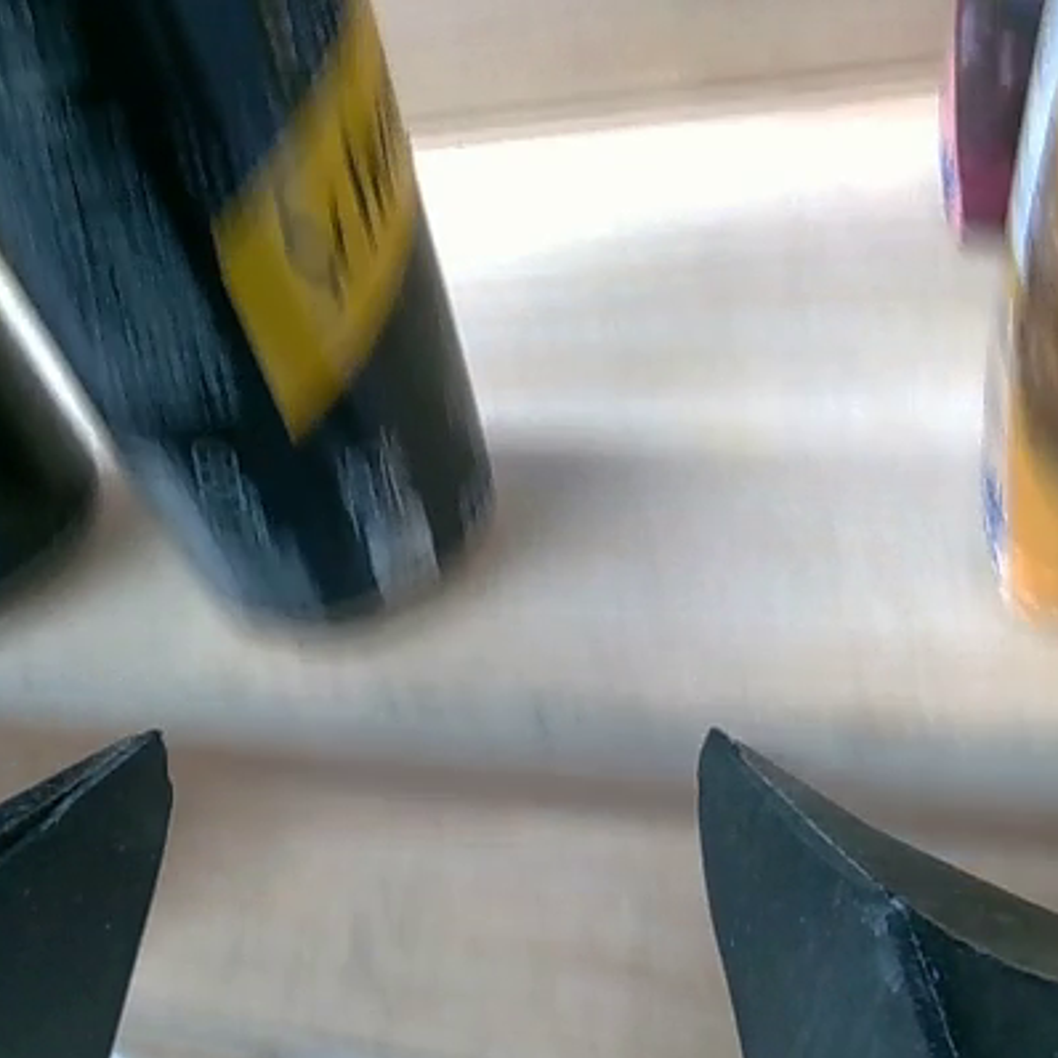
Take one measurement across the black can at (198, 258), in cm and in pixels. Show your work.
Physical size ≈ 5.1 cm
Endpoints: (60, 342), (406, 134)
Size in pixels = √((406 - 60)² + (342 - 134)²) = 404 px
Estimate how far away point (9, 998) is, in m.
0.099
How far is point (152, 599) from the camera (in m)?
0.193
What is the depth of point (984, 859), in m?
0.340
